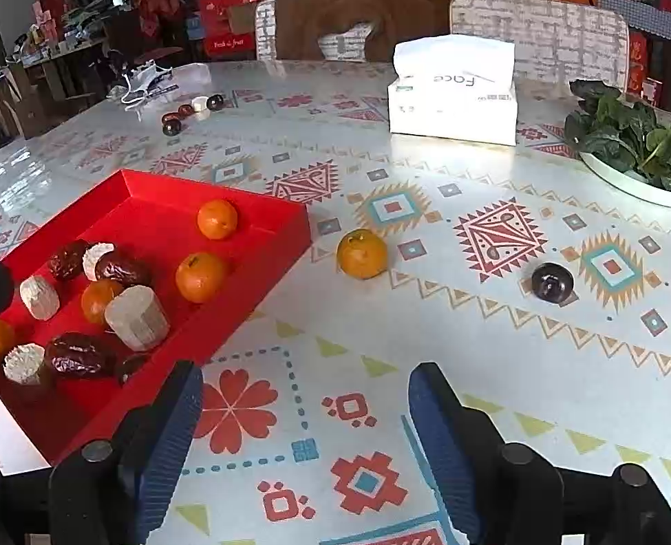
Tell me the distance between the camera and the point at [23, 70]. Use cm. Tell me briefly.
Somewhere near 303.0 cm.
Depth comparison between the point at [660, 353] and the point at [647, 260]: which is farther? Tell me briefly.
Probably the point at [647, 260].
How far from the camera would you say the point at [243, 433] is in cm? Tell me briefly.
Approximately 20.5 cm.
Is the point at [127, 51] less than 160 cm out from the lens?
No
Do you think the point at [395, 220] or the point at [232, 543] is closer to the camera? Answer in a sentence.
The point at [232, 543] sits closer.
